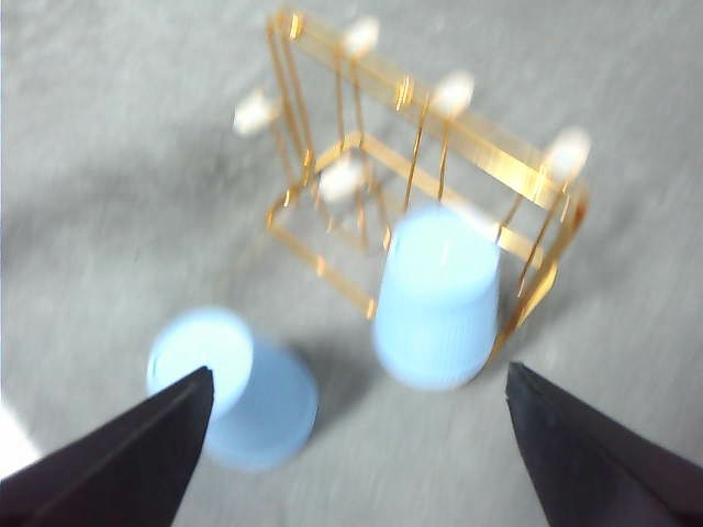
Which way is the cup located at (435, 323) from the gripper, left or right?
Right.
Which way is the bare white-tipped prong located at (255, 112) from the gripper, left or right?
Left.
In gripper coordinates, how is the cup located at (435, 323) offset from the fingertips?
Right 3.8 centimetres, then down 4.8 centimetres, then forward 12.0 centimetres.
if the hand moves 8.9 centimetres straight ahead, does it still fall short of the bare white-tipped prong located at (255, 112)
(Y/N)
Y.
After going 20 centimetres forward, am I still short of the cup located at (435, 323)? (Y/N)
N.
